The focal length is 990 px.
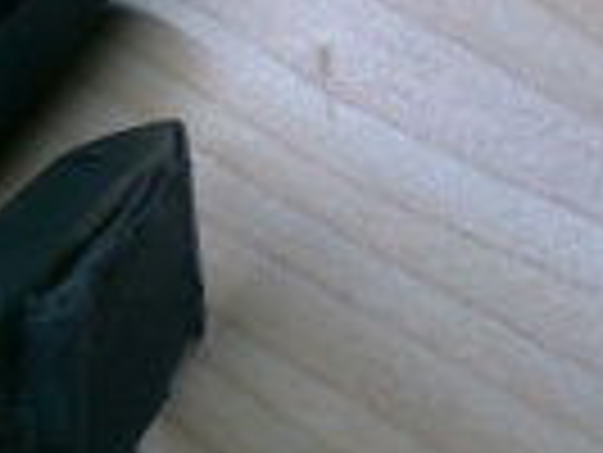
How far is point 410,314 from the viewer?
4.12 inches

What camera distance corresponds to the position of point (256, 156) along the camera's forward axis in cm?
11.5

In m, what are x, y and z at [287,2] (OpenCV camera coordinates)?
(-0.001, -0.028, 0.123)

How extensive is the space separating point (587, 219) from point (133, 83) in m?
0.056

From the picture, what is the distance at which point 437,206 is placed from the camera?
10.9 cm

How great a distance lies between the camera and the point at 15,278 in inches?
2.72

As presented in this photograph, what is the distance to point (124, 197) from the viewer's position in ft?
0.263

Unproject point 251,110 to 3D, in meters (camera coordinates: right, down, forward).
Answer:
(-0.005, -0.014, 0.117)

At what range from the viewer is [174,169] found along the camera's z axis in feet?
0.288

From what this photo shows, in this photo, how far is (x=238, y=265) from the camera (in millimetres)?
110

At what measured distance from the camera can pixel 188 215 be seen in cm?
9.4

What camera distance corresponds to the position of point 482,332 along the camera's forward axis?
0.336 ft

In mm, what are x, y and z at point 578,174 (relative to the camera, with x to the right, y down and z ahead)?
(31, -6, 108)
